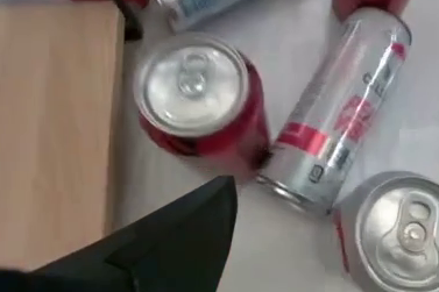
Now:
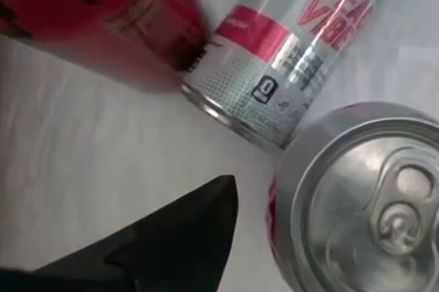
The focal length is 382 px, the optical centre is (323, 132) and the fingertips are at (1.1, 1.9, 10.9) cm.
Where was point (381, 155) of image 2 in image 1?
[398, 197]
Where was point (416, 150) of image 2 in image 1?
[418, 193]
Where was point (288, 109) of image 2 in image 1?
[331, 185]
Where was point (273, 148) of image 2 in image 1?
[321, 214]
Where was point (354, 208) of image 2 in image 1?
[387, 228]
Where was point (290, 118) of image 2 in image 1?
[333, 190]
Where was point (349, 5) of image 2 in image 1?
[363, 112]
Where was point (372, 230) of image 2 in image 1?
[399, 239]
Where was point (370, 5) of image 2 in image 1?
[376, 110]
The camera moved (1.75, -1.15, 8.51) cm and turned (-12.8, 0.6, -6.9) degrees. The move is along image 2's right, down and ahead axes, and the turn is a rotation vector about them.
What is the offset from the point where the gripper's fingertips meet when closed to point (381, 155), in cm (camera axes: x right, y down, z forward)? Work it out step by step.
Same point in image 1: (398, 197)
Lens distortion: small
Corrected for the turn = (398, 197) rotated by (12.8, -0.6, 6.9) degrees = (390, 119)
Shift in y = 119 - 155 = -36 px
Pixels from centre = 119 - 132 = -13 px
Depth = (focal length * move down - pixels from centre * move ahead) / shift = (382 * (-1.15) - (-13) * 8.51) / (-36) = (-439.3 - (-110.63)) / (-36) = -328.67 / (-36) = 9.1 cm
Right of the camera = (x - centre x) * depth / focal length = (381 - 323) * 9.1 / 382 = 1.4 cm
Down from the camera = (y - centre y) * depth / focal length = (155 - 132) * 9.1 / 382 = 0.5 cm
Offset = (right, down, depth) - fingertips = (1.4, 0.5, 9.1) - (1.1, 1.9, 10.9) = (0.3, -1.4, -1.8) cm
Would the fingertips close on that exact spot? no
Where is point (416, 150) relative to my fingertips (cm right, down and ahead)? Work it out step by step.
Same point in image 1: (418, 193)
Lens distortion: small
Corrected for the turn = (418, 193) rotated by (12.8, -0.6, 6.9) degrees = (410, 118)
Shift in y = 118 - 150 = -32 px
Pixels from centre = 118 - 132 = -14 px
Depth = (focal length * move down - pixels from centre * move ahead) / shift = (382 * (-1.15) - (-14) * 8.51) / (-32) = (-439.3 - (-119.14)) / (-32) = -320.16 / (-32) = 10.0 cm
Right of the camera = (x - centre x) * depth / focal length = (416 - 323) * 10.0 / 382 = 2.4 cm
Down from the camera = (y - centre y) * depth / focal length = (150 - 132) * 10.0 / 382 = 0.5 cm
Offset = (right, down, depth) - fingertips = (2.4, 0.5, 10.0) - (1.1, 1.9, 10.9) = (1.3, -1.4, -0.9) cm
Would the fingertips close on that exact spot? maybe
